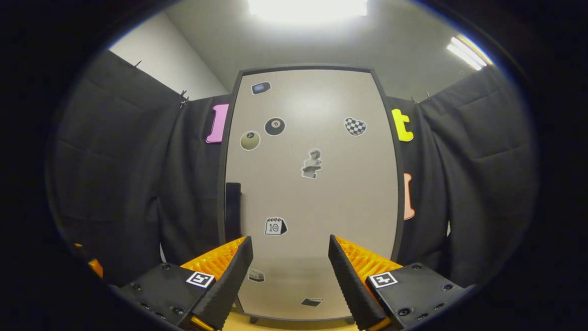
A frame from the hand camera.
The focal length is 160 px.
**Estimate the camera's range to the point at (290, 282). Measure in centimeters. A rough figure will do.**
24 cm

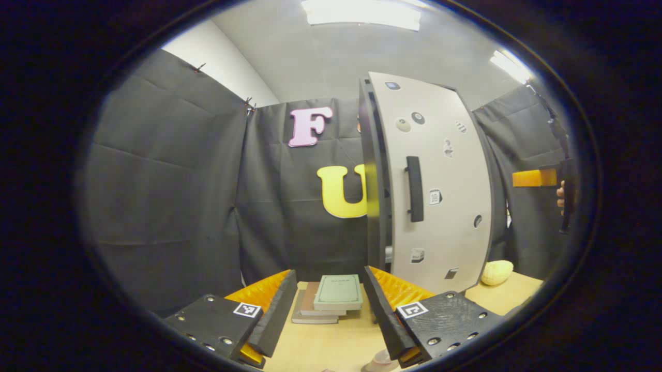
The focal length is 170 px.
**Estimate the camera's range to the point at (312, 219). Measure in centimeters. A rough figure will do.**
91 cm

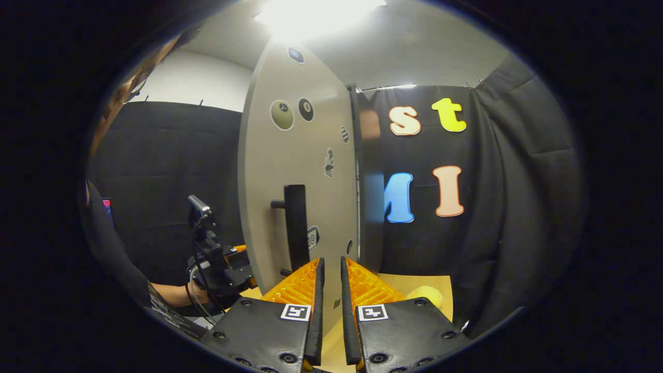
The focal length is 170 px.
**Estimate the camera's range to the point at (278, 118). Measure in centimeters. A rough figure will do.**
17 cm

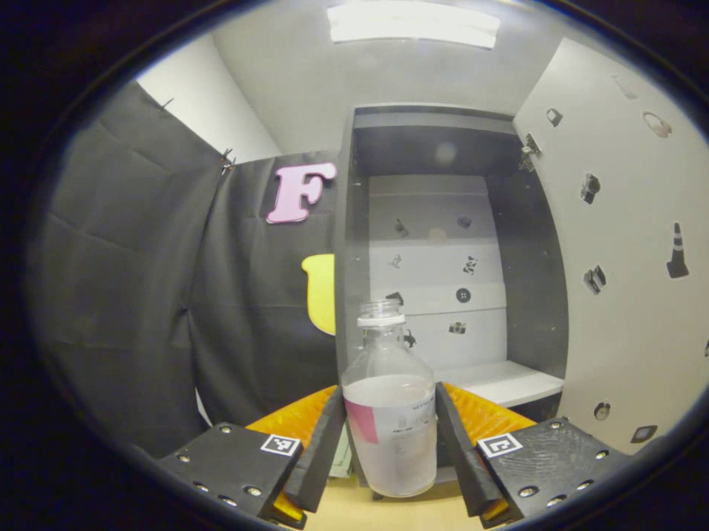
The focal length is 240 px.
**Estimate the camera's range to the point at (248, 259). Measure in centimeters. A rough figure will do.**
91 cm

